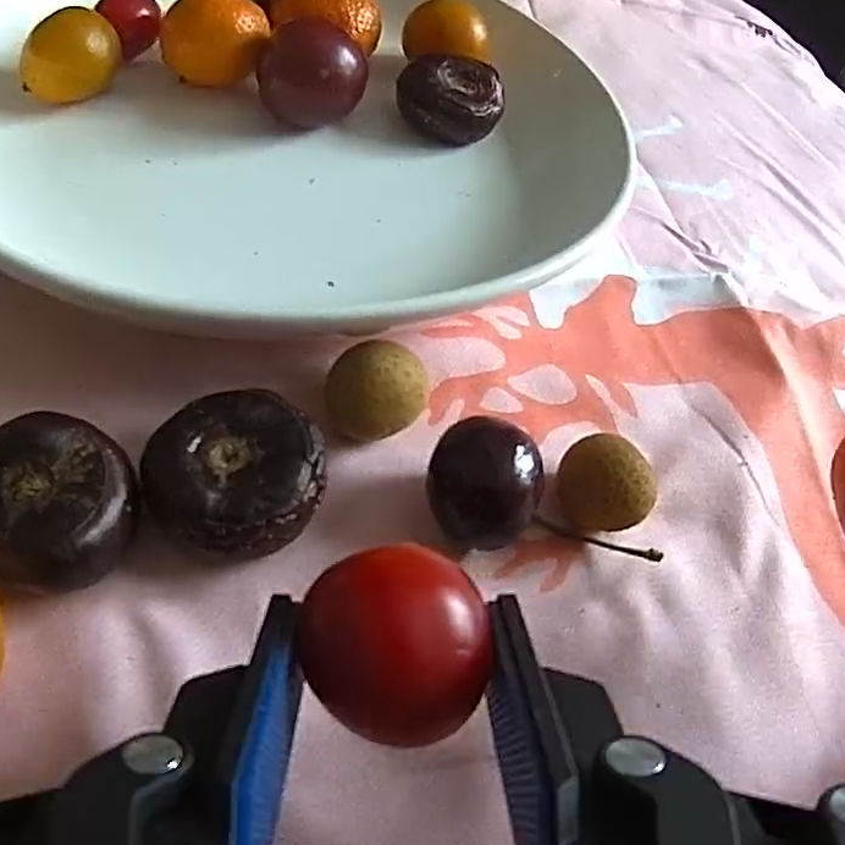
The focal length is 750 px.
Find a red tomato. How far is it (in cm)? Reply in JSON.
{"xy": [396, 645], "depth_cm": 10.5}
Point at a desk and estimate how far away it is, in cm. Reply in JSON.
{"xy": [696, 331], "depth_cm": 24.2}
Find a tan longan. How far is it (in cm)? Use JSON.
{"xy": [607, 480], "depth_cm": 17.7}
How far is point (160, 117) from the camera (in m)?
0.244
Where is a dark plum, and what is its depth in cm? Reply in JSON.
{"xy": [485, 482], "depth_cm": 16.7}
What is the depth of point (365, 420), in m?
0.181
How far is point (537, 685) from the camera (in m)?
0.095
